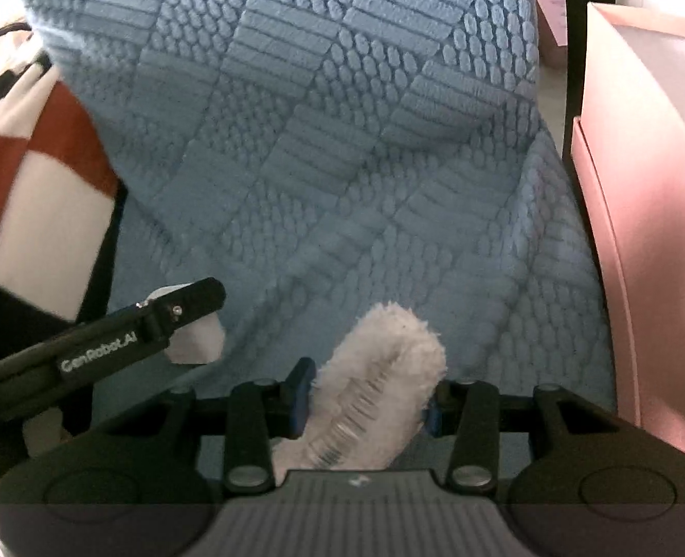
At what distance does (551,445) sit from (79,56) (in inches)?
14.40

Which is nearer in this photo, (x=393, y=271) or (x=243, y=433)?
(x=243, y=433)

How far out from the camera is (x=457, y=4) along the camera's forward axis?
0.167 metres

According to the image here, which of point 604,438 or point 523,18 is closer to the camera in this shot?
point 604,438

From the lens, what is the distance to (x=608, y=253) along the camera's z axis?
0.166 m

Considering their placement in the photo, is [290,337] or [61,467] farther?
[290,337]

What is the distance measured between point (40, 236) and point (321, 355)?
0.239 m

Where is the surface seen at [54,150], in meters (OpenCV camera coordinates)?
(-0.241, -0.107, 0.236)

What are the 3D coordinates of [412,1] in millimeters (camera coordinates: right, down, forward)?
(37, -158, 172)

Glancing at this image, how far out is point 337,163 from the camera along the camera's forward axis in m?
0.238

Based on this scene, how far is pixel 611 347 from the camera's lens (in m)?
0.157

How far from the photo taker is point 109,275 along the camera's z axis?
28.0 centimetres

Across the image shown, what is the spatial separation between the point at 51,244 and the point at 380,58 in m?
0.274

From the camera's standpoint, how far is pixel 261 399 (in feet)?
0.297

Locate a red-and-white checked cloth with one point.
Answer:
(31,162)

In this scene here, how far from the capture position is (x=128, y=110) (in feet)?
0.848

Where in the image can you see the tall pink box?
(664, 245)

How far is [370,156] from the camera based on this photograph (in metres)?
0.244

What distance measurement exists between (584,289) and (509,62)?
0.457 feet
